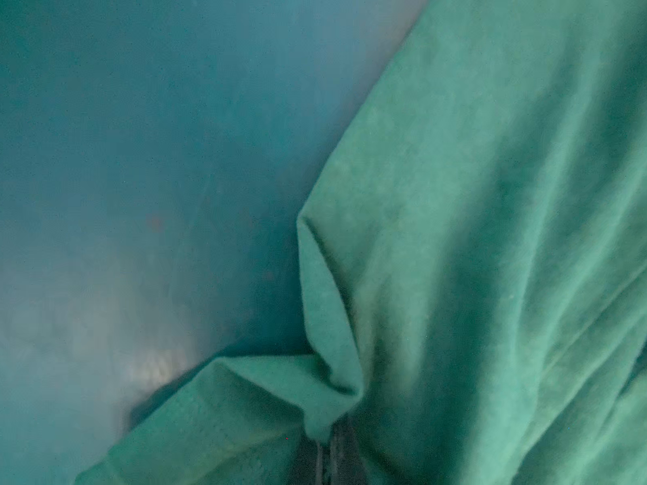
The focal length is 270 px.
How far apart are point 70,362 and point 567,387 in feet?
0.559

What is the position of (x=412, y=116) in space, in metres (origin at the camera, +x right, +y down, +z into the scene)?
(0.028, -0.037, 0.087)

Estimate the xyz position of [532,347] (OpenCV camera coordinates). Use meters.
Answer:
(0.075, 0.035, 0.096)

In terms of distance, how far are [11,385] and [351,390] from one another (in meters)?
0.103

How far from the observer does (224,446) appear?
0.282 feet

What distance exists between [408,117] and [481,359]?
0.079m

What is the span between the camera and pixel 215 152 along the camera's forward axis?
0.080 meters

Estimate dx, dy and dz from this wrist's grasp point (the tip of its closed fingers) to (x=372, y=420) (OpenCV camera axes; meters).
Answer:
(0.019, 0.005, 0.003)

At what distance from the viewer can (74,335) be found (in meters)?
0.080

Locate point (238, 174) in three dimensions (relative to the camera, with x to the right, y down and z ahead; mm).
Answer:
(-26, -19, 82)

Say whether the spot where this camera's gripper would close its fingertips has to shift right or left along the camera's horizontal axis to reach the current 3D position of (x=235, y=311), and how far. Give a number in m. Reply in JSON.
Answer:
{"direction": "left", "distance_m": 0.027}

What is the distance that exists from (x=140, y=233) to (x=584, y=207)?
5.69 inches

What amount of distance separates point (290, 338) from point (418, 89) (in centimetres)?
8.5

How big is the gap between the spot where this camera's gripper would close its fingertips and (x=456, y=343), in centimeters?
5.3

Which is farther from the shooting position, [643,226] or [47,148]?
[643,226]

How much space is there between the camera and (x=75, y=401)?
0.082m

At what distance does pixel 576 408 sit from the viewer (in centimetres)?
10.3

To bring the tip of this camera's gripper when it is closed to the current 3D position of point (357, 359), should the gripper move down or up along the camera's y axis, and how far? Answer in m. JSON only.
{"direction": "up", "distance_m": 0.018}

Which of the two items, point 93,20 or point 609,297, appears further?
point 609,297

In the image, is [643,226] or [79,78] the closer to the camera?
[79,78]

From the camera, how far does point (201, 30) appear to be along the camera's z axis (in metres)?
0.077

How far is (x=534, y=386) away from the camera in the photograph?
0.327 ft

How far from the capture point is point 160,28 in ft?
0.247

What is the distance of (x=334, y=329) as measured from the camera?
0.286 ft

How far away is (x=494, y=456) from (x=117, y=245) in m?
0.142
